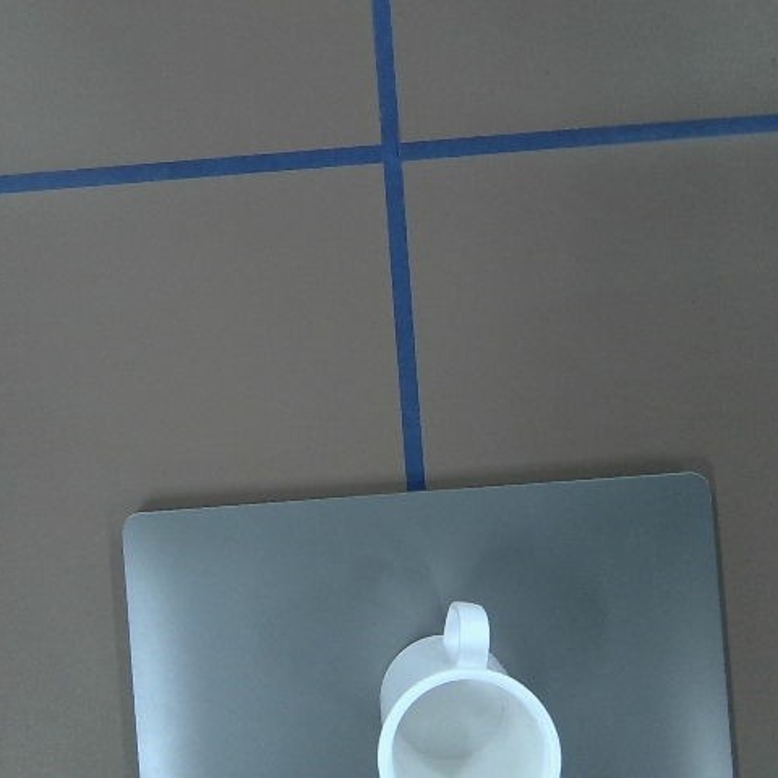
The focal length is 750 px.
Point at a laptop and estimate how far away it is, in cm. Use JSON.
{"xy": [269, 634], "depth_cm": 39.6}
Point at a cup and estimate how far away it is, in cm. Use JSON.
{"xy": [467, 738], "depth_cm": 38.4}
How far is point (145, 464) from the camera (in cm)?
41.0
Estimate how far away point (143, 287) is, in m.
0.411
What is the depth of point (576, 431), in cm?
40.1
